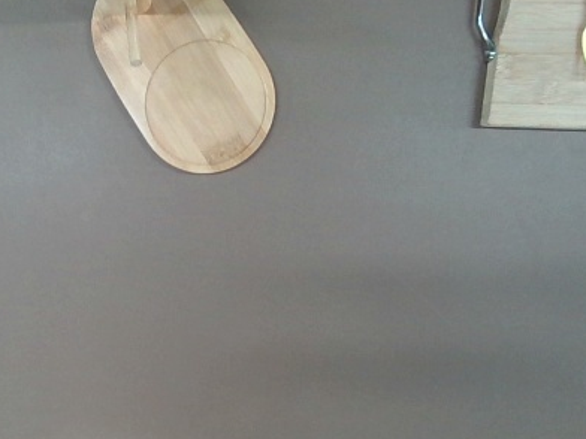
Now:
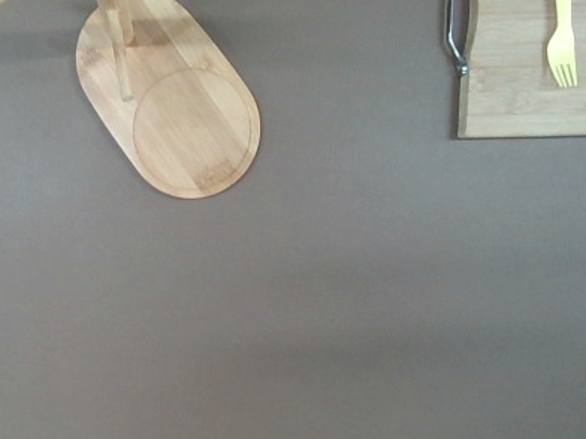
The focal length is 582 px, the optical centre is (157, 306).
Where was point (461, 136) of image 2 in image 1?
[484, 124]
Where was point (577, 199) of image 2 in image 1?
out of view
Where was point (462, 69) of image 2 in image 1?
[490, 54]
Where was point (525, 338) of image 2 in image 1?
[536, 338]
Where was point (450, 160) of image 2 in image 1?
[471, 149]
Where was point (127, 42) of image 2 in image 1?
[143, 9]
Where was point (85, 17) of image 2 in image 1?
out of view
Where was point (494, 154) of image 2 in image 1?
[517, 145]
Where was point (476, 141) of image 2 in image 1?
[499, 130]
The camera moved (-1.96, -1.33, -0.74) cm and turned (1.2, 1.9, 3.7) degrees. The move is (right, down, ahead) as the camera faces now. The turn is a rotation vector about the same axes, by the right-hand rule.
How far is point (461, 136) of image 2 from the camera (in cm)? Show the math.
In image 1: (484, 124)
Lens distortion: small
With the camera's turn undone = (484, 124) rotated by (-1.2, -1.9, -3.7) degrees = (445, 121)
Disparity in x = 445 − 461 = -16 px
Pixels from centre = 445 − 157 = 288 px
Depth = (focal length × move right − pixels from centre × move ahead) / disparity = (582 × (-1.96) − 288 × (-0.74)) / (-16) = (-1140.72 − (-213.12)) / (-16) = -927.6 / (-16) = 58.0 cm
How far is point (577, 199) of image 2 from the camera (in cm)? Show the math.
In image 1: out of view, so can't triangulate
Estimated depth ≈ 60.1 cm
